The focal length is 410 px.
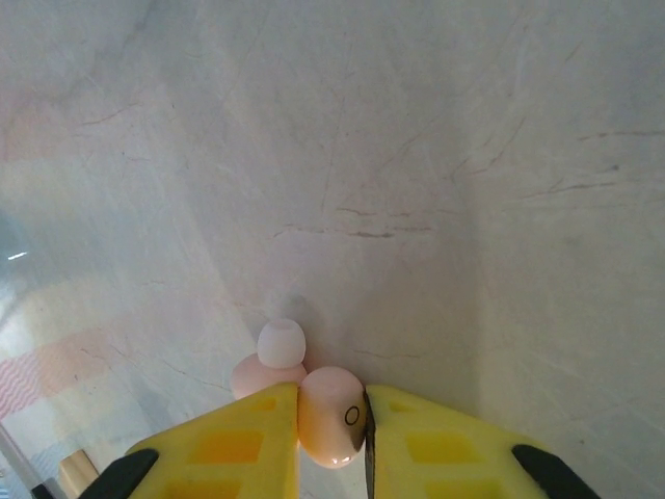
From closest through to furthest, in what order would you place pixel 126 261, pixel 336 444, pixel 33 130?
pixel 336 444 < pixel 126 261 < pixel 33 130

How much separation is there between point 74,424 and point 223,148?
0.839 ft

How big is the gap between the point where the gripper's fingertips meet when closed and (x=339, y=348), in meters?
0.013

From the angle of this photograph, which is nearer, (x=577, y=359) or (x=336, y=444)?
(x=577, y=359)

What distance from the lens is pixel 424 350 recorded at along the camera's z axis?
3.18 inches

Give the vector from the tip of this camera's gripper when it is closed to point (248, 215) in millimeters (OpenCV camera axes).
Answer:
(-21, -44, 9)

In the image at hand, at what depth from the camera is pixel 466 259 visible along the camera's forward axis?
0.231 feet

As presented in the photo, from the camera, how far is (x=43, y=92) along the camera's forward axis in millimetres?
157

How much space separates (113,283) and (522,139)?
15.8cm

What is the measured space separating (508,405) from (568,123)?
0.048 metres

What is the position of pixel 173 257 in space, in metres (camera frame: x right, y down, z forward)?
(-0.049, 0.002, 0.130)

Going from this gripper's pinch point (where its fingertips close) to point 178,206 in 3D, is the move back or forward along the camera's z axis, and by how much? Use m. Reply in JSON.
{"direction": "forward", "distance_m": 0.028}

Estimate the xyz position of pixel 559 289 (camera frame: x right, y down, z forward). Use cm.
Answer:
(3.6, 0.6, 6.2)

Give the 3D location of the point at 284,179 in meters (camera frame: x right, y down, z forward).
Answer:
(-0.010, -0.016, 0.091)

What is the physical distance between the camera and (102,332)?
0.187 meters

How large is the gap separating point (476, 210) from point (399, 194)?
0.014 metres

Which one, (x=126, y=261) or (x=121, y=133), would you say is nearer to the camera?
(x=121, y=133)

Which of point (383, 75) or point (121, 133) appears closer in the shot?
point (383, 75)

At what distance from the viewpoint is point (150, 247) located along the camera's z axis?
13.8cm

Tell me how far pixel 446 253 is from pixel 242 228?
5.4 centimetres

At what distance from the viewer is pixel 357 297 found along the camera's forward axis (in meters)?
0.088

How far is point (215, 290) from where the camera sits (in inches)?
4.74

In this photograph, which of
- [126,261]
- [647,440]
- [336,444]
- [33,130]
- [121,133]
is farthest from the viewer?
[33,130]

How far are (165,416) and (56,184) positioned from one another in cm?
10.9

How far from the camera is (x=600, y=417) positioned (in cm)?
6.4

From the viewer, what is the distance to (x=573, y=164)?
0.057 meters

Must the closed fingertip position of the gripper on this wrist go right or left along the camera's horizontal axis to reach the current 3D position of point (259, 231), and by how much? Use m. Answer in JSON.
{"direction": "left", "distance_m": 0.018}
